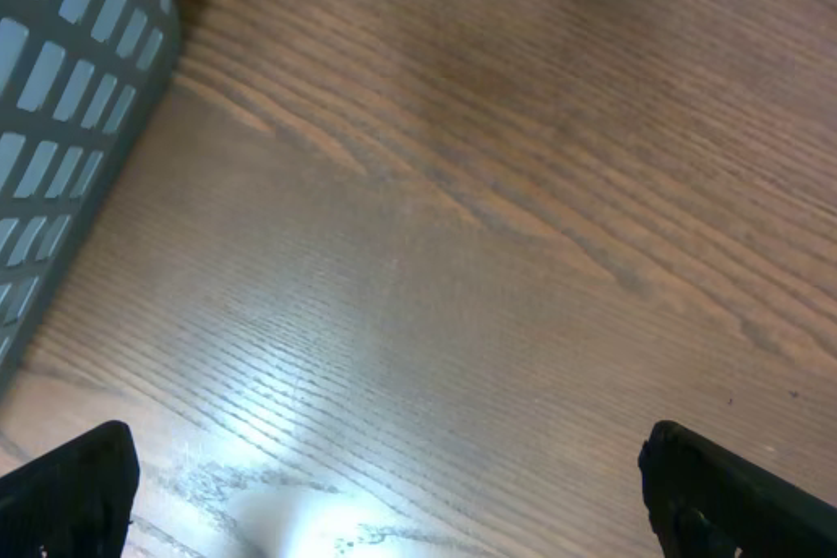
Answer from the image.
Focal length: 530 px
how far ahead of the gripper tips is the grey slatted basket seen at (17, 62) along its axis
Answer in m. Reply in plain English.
The along-axis distance from the fingertips to the grey slatted basket seen at (17, 62) works out to 0.118 metres.

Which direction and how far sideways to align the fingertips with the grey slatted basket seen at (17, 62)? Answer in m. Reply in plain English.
The left-right offset of the grey slatted basket seen at (17, 62) with respect to the end effector is 0.123 metres left.

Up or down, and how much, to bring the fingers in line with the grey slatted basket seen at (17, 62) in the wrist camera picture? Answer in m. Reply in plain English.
The up/down move of the end effector in its own frame that lines it up with the grey slatted basket seen at (17, 62) is 0.057 metres up.

